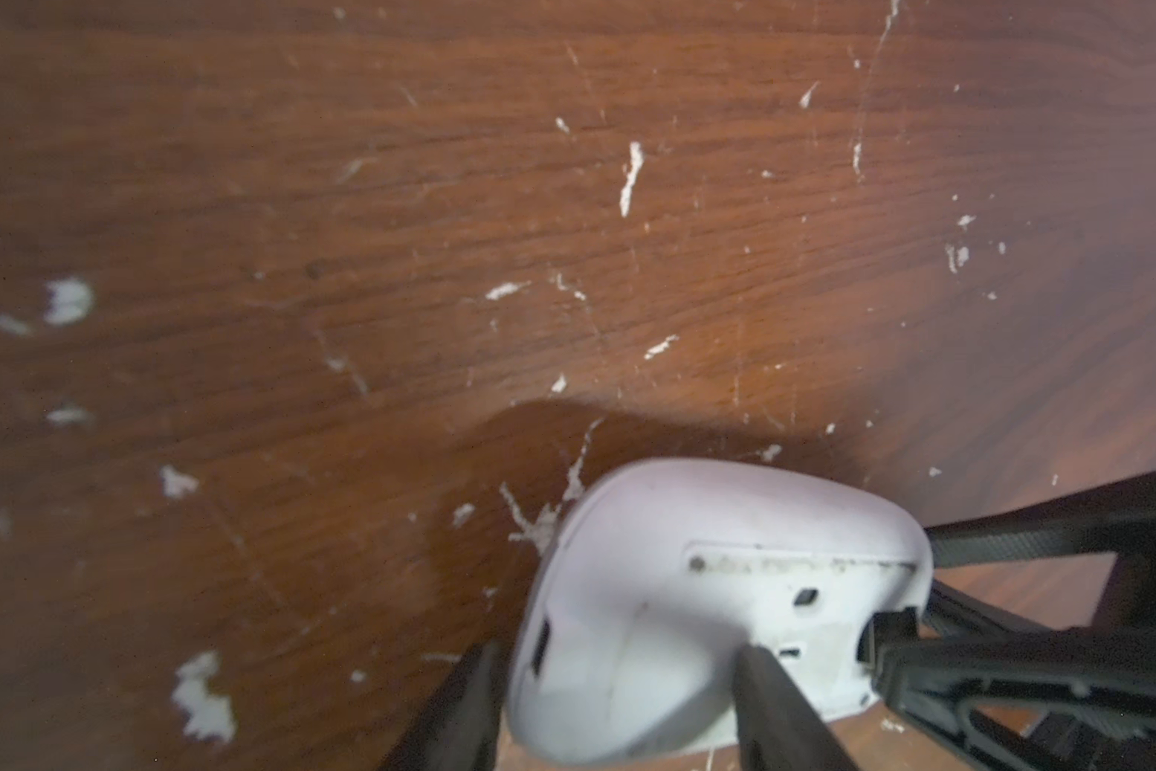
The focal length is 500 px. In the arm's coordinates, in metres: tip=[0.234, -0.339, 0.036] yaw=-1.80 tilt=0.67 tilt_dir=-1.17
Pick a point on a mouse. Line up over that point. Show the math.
Mouse: at (667, 584)
Spot straight below the gripper: (610, 642)
Offset right in the image: about 0.005 m
Offset up in the image: about 0.014 m
Image right, in the arm's axes = (cos(yaw), sin(yaw)) = (cos(-1.80), sin(-1.80)) = (-0.227, -0.974)
Image up, in the arm's axes = (-sin(yaw), cos(yaw)) = (0.974, -0.227)
Move = offset right * image right + offset up * image up = 0.005 * (-0.227, -0.974) + 0.014 * (0.974, -0.227) = (0.013, -0.008) m
Target = tip + move = (0.234, -0.339) + (0.013, -0.008) = (0.247, -0.347) m
Distance to move = sqrt(0.013^2 + (-0.008)^2) = 0.015 m
Lined up before the move (within 0.02 m)? 0.015 < 0.02, so yes
